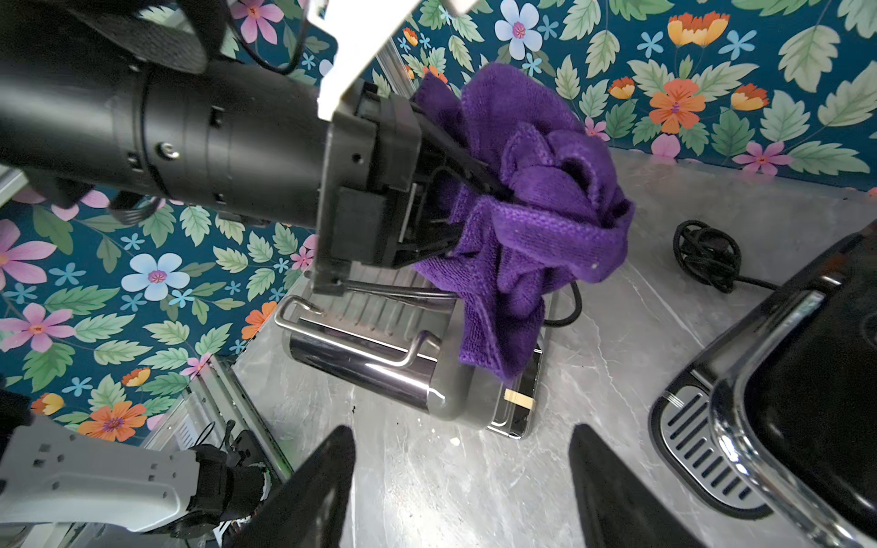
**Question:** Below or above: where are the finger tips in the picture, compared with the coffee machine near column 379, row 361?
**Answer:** Below

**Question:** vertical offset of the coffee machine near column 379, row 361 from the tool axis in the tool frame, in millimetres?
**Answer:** Down: 59 millimetres

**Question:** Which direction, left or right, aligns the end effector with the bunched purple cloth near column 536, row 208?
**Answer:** Right

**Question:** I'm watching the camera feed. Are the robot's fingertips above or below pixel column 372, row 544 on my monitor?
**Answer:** Above

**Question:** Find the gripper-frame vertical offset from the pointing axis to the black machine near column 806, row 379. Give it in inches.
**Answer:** Down: 1.2 inches

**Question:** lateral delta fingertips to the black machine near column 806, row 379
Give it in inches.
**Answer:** Right: 7.0 inches

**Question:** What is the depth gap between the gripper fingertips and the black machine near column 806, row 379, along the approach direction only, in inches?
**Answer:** 2.1 inches

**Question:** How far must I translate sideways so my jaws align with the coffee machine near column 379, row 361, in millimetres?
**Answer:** Left: 51 millimetres

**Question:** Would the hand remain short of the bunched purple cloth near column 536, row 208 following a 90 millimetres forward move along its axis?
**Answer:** No

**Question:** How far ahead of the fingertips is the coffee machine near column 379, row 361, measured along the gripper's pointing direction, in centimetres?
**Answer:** 9.7 centimetres

